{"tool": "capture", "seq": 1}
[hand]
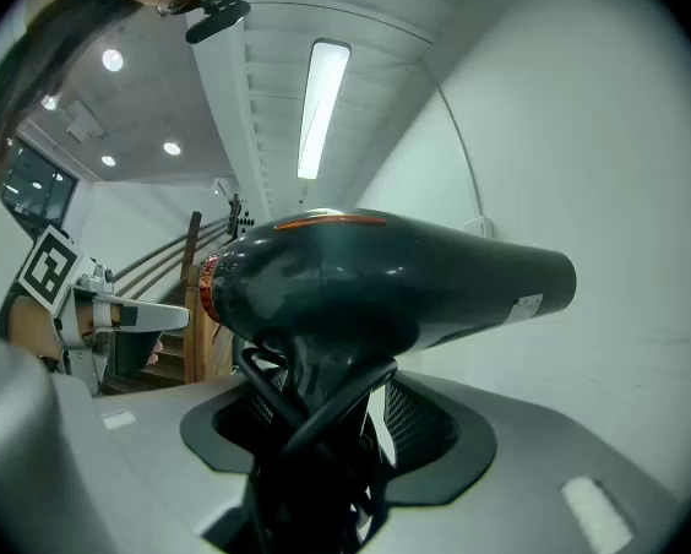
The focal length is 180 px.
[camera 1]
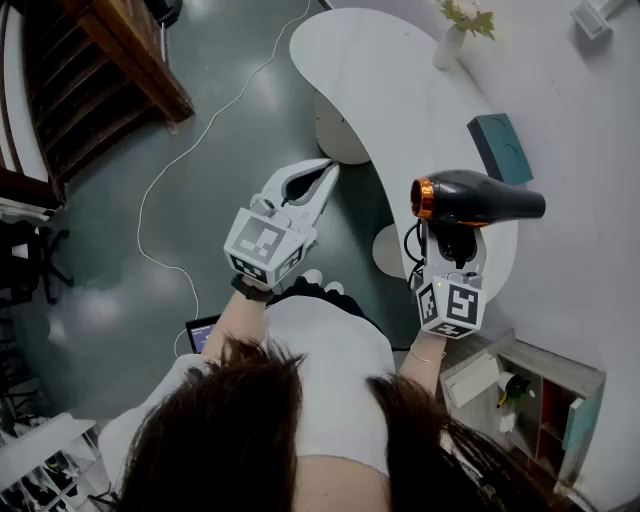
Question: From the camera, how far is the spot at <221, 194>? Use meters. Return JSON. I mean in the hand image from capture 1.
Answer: {"estimate_m": 3.89}

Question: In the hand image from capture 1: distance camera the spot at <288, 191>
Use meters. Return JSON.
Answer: {"estimate_m": 2.38}

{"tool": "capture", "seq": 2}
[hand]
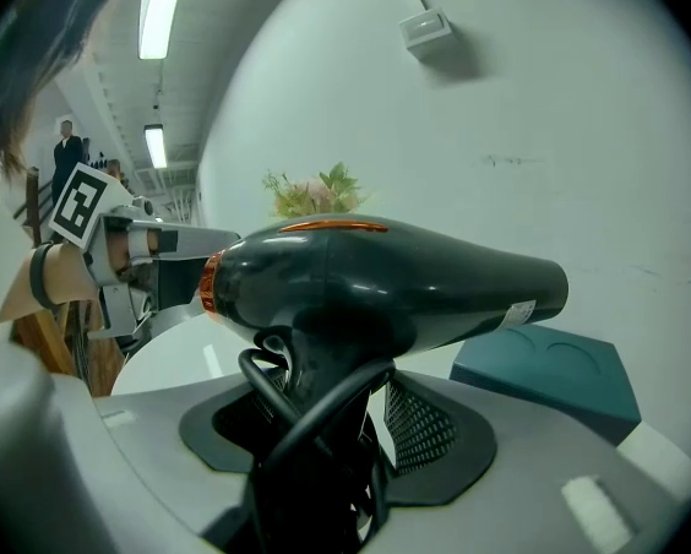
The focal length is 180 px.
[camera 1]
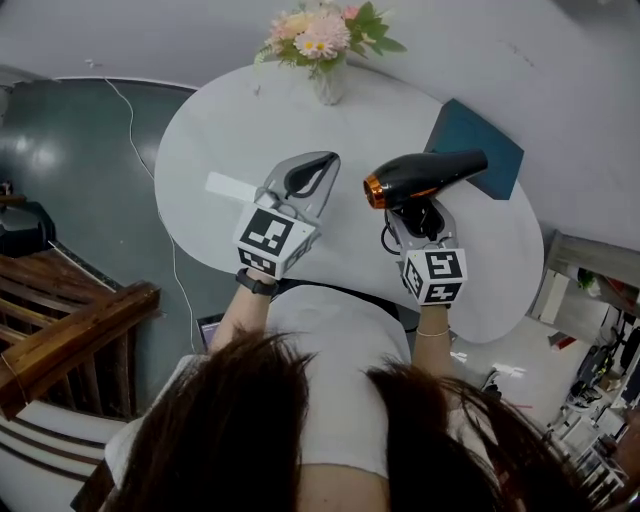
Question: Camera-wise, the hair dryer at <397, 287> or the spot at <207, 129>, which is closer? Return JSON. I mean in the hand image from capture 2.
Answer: {"estimate": "hair dryer at <397, 287>"}

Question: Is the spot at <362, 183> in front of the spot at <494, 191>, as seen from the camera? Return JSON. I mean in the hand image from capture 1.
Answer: {"estimate": false}

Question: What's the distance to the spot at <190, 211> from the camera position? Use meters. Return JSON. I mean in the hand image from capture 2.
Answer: {"estimate_m": 3.72}

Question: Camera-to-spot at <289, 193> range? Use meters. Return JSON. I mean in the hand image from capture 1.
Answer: {"estimate_m": 2.42}

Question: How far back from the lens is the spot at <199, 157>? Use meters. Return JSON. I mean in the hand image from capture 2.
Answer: {"estimate_m": 2.15}

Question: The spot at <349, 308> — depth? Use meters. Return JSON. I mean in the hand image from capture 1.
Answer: {"estimate_m": 0.08}

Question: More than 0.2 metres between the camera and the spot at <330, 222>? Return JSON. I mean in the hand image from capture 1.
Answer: {"estimate": false}

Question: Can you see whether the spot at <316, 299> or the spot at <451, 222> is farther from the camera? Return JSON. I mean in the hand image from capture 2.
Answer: {"estimate": "spot at <451, 222>"}

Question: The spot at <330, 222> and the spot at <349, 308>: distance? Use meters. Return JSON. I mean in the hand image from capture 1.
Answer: {"estimate_m": 0.04}

